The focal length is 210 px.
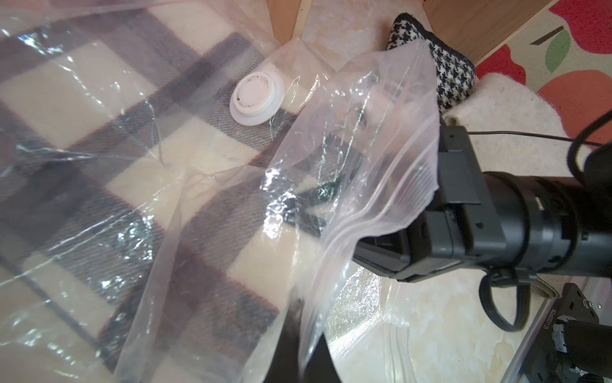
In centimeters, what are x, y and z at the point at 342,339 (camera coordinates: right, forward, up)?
(4.5, 24.2, -16.0)

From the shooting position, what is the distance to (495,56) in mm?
489

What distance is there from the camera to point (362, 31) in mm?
409

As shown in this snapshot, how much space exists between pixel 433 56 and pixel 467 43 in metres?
0.113

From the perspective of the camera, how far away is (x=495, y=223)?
0.379ft

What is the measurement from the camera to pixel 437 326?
0.284m

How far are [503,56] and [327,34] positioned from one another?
1.387 feet

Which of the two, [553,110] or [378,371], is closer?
[378,371]

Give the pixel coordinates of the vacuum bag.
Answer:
[275, 172]

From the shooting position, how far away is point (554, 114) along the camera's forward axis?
1.158 feet

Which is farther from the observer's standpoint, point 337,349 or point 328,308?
point 337,349

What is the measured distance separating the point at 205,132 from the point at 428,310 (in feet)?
1.117

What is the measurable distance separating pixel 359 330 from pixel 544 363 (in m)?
0.294

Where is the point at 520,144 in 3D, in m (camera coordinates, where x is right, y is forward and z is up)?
(0.303, 0.297, 0.057)

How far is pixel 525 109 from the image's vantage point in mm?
332

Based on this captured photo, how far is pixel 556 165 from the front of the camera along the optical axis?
0.303 metres

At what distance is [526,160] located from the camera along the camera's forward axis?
29.0 centimetres

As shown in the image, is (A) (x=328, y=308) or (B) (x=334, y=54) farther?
(B) (x=334, y=54)
